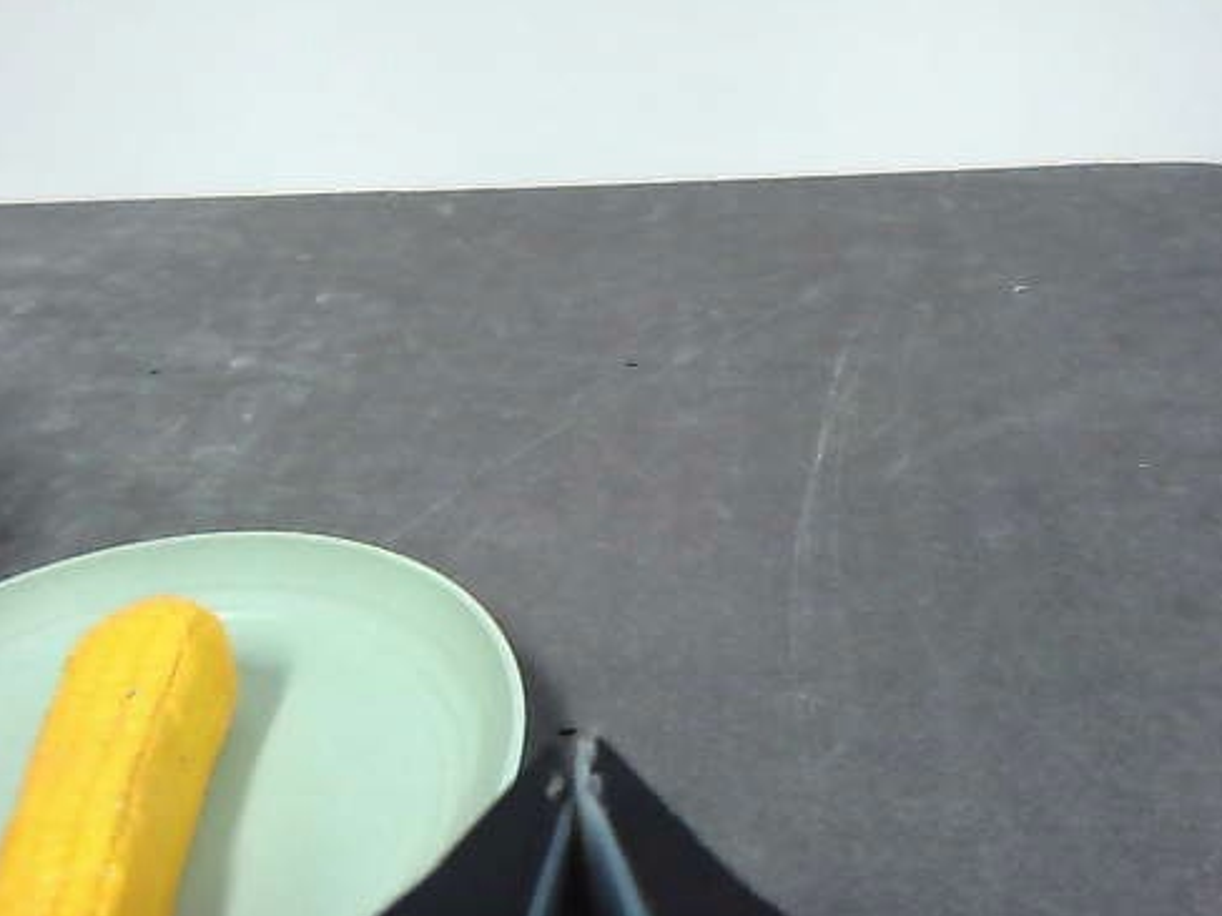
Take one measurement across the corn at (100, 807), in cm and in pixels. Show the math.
Real size ≈ 3.9 cm
Endpoints: (21, 784), (192, 835)
Size in the image = √((192 − 21)² + (835 − 784)²) = 178 px
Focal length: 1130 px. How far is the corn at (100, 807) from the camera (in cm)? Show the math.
Depth = focal length × real size / size in the image = 1130 × 3.9 / 178 = 24.8 cm
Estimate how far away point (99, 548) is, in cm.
41.1
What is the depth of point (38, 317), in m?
0.606
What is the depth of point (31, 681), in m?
0.334
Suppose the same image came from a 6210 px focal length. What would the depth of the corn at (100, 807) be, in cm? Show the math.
Depth = focal length × real size / size in the image = 6210 × 3.9 / 178 = 136.1 cm
